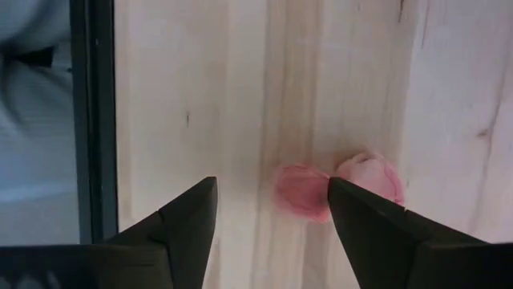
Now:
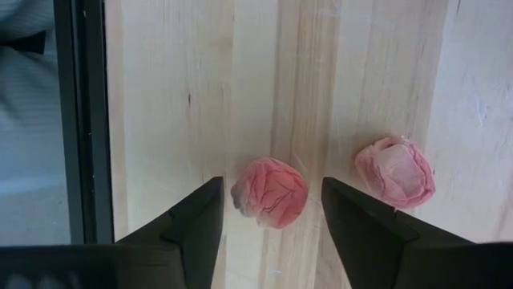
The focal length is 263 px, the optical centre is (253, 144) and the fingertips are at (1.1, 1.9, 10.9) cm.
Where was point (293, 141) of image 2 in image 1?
[280, 152]
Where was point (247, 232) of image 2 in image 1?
[240, 237]
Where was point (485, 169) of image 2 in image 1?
[453, 182]
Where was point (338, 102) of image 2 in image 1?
[320, 121]
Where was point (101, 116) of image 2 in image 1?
[109, 132]
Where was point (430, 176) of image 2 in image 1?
[400, 188]
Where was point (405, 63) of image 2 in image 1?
[379, 87]
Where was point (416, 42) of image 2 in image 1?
[388, 69]
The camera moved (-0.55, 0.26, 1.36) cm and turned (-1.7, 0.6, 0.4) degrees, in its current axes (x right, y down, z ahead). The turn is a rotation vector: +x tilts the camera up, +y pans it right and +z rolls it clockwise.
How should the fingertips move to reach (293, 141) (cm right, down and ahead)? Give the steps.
In image 1: (280, 152)
Lens distortion: small
Corrected for the turn = (280, 152) rotated by (1.7, -0.6, -0.4) degrees = (277, 144)
Shift in x = 277 − 293 = -16 px
Pixels from centre = 277 − 253 = 24 px
Depth = (focal length × move right − pixels from centre × move ahead) ÷ shift = (263 × (-0.55) − 24 × 1.36) ÷ (-16) = (-144.65 − 32.64) ÷ (-16) = -177.29 ÷ (-16) = 11.1 cm
Right of the camera = (x − centre x) × depth ÷ focal length = (293 − 253) × 11.1 ÷ 263 = 1.7 cm
Down from the camera = (y − centre y) × depth ÷ focal length = (141 − 144) × 11.1 ÷ 263 = -0.1 cm
Offset = (right, down, depth) − fingertips = (1.7, -0.1, 11.1) − (1.1, 1.9, 10.9) = (0.6, -2.0, 0.2) cm
Between the fingers? maybe
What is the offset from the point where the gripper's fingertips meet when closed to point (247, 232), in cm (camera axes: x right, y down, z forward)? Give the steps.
In image 1: (240, 237)
Lens distortion: small
Corrected for the turn = (240, 237) rotated by (1.7, -0.6, -0.4) degrees = (238, 228)
Shift in x = 238 − 247 = -9 px, too small to triangulate
Depth by eye ≈ 12.2 cm
Right of the camera = (x − centre x) × depth ÷ focal length = (247 − 253) × 12.2 ÷ 263 = -0.3 cm
Down from the camera = (y − centre y) × depth ÷ focal length = (232 − 144) × 12.2 ÷ 263 = 4.1 cm
Offset = (right, down, depth) − fingertips = (-0.3, 4.1, 12.2) − (1.1, 1.9, 10.9) = (-1.4, 2.2, 1.3) cm
Between the fingers? no
